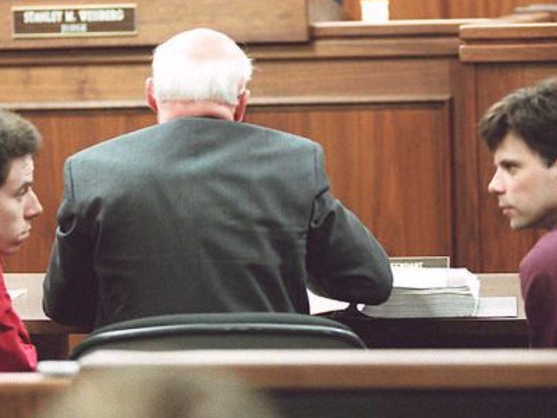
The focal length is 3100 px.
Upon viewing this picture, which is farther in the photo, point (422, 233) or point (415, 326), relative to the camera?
point (422, 233)

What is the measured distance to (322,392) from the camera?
366cm

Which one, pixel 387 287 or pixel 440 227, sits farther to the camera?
pixel 440 227

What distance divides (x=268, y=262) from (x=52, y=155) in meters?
4.21

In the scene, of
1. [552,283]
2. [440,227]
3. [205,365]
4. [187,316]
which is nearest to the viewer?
[205,365]

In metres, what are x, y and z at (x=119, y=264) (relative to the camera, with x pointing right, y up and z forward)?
(-0.31, -0.11, 6.04)

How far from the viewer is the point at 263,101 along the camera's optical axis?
1013 centimetres

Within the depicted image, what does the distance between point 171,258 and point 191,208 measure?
11cm

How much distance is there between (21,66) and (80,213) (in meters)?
4.18

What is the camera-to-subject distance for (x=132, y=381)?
204 cm

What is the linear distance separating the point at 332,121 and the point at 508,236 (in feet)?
2.31

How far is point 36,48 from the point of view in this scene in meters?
10.2

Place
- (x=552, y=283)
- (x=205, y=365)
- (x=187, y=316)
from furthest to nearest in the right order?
1. (x=552, y=283)
2. (x=187, y=316)
3. (x=205, y=365)

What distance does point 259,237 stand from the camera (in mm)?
6019

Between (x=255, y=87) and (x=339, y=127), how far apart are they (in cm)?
31

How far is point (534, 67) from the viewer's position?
980 centimetres

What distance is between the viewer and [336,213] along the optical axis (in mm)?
6224

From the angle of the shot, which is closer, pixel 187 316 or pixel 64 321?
pixel 187 316

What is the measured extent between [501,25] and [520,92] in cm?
313

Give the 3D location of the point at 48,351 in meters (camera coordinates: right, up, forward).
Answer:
(-0.56, -0.35, 7.52)

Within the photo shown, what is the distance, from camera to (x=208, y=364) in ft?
11.4

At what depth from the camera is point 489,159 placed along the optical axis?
9905mm

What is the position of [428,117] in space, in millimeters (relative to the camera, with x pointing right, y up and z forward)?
(483, 294, 10021)
